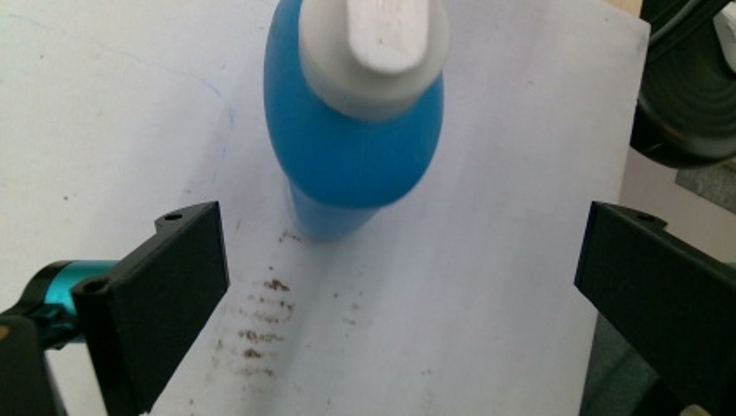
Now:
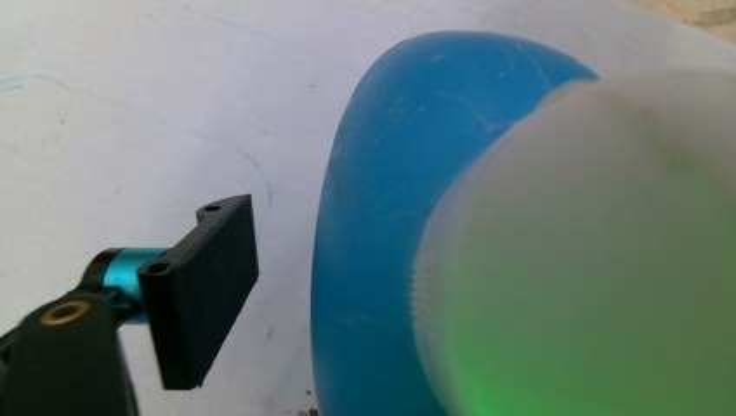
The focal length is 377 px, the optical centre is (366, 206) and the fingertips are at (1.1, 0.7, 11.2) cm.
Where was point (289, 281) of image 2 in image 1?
[251, 184]
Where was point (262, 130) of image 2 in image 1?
[222, 65]
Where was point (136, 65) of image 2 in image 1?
[104, 7]
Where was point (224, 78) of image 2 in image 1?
[186, 20]
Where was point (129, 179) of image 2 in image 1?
[109, 106]
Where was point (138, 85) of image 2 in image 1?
[108, 25]
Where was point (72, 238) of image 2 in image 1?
[65, 155]
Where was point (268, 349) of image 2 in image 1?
[237, 237]
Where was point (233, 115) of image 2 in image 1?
[195, 52]
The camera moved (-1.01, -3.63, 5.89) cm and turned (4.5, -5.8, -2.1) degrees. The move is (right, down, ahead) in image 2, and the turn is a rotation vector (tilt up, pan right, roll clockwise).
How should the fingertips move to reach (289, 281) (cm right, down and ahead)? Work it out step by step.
In image 1: (251, 184)
Lens distortion: small
Corrected for the turn = (251, 184) rotated by (-4.5, 5.8, 2.1) degrees = (292, 210)
Shift in y = 210 - 281 = -71 px
Pixels from centre = 210 - 206 = 4 px
Depth = (focal length * move down - pixels from centre * move ahead) / shift = (377 * (-3.63) - 4 * 5.89) / (-71) = (-1368.51 - 23.56) / (-71) = -1392.07 / (-71) = 19.6 cm
Right of the camera = (x - centre x) * depth / focal length = (289 - 366) * 19.6 / 377 = -4.0 cm
Down from the camera = (y - centre y) * depth / focal length = (281 - 206) * 19.6 / 377 = 3.9 cm
From the fingertips = (right, down, depth) - fingertips = (-4.0, 3.9, 19.6) - (1.1, 0.7, 11.2) = (-5.1, 3.2, 8.4) cm
If I closed now, would that point be between the fingertips? no
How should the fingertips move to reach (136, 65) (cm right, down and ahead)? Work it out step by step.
In image 1: (104, 7)
Lens distortion: small
Corrected for the turn = (104, 7) rotated by (-4.5, 5.8, 2.1) degrees = (171, 46)
Shift in x = 171 - 136 = 35 px
Pixels from centre = 171 - 366 = -195 px
Depth = (focal length * move right - pixels from centre * move ahead) / shift = (377 * (-1.01) - (-195) * 5.89) / 35 = (-380.77 - (-1148.55)) / 35 = 767.78 / 35 = 21.9 cm
Right of the camera ~ -13.5 cm
Down from the camera ~ -8.4 cm
From the fingertips = (right, down, depth) - fingertips = (-13.5, -8.4, 21.9) - (1.1, 0.7, 11.2) = (-14.6, -9.1, 10.7) cm
If I closed now, would that point be between the fingertips? no
